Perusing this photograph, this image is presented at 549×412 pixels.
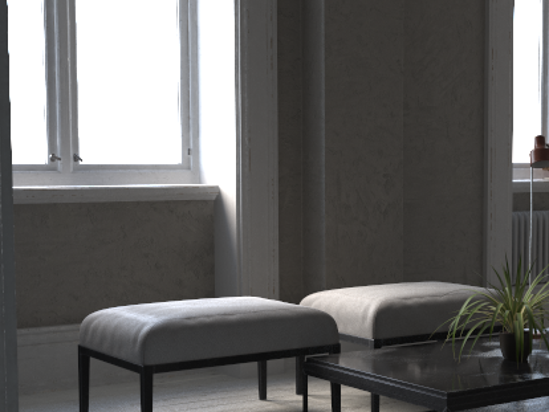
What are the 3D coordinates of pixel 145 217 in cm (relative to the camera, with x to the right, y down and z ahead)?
(-59, 6, 555)

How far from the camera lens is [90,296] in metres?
5.42

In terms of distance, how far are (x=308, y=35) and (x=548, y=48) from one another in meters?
2.07

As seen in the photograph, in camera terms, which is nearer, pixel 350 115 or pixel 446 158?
pixel 350 115

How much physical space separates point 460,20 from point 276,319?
2.49m

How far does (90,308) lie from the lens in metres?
5.43

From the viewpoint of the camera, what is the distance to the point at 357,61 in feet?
18.5

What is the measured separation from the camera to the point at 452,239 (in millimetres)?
6234

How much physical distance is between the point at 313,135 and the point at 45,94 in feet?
4.04

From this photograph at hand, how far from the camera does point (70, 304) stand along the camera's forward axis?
5.38 m

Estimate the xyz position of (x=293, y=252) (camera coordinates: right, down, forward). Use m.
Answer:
(0.10, 0.23, 5.72)

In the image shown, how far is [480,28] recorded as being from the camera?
20.6 feet

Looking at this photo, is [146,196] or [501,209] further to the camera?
[501,209]

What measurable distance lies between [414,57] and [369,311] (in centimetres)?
185

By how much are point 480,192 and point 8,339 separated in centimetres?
500

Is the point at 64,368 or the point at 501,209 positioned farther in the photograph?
the point at 501,209

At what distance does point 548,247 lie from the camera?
22.2 feet

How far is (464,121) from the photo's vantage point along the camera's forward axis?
6.25 metres

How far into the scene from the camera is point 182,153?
5837 mm

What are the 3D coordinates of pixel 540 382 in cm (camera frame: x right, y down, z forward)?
(90, 60, 388)

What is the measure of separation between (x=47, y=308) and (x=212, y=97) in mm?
1263
